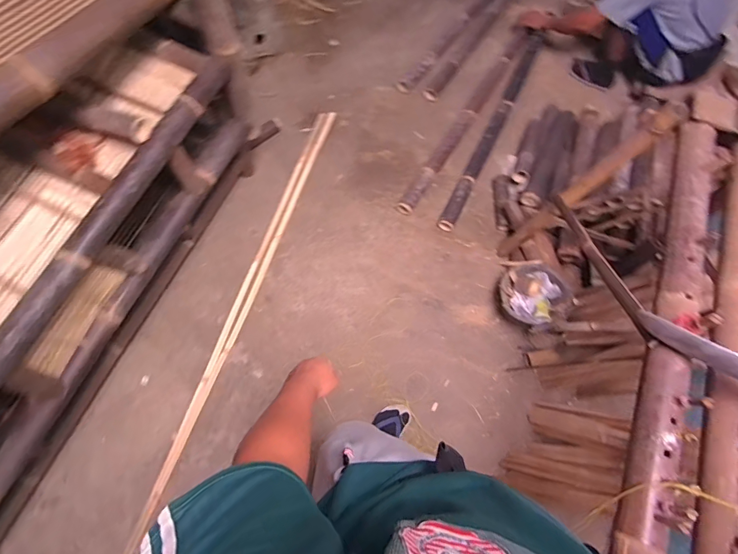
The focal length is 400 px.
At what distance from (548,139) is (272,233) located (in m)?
1.291

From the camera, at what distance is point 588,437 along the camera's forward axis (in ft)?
3.798

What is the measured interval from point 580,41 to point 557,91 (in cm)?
23.8

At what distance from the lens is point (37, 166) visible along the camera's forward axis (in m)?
1.039

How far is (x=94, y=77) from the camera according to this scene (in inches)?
43.97

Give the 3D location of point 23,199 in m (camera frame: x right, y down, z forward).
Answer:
(-0.894, -0.202, 1.022)

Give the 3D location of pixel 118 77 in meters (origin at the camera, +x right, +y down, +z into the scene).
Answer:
(-0.715, -0.570, 1.130)

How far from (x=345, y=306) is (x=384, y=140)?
2.918 feet

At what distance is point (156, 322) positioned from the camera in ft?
4.985

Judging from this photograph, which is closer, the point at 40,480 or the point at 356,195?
the point at 40,480

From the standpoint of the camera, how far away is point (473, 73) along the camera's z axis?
6.483 ft

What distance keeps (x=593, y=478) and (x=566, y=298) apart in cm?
66.2

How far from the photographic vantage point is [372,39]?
2.121 m

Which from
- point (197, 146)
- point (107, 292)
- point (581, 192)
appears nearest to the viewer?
point (107, 292)

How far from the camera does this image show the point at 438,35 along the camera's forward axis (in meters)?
2.046

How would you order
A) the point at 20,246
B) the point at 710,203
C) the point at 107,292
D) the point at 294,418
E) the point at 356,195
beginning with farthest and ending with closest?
the point at 356,195 > the point at 107,292 > the point at 20,246 > the point at 710,203 > the point at 294,418

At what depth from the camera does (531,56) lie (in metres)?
2.056

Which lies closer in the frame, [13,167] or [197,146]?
[13,167]

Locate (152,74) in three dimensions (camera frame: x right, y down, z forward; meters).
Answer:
(-0.631, -0.590, 1.150)

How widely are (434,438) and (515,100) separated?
5.548ft

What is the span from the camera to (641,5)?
1.679 m

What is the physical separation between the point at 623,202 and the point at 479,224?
559mm

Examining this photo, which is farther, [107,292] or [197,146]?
[197,146]
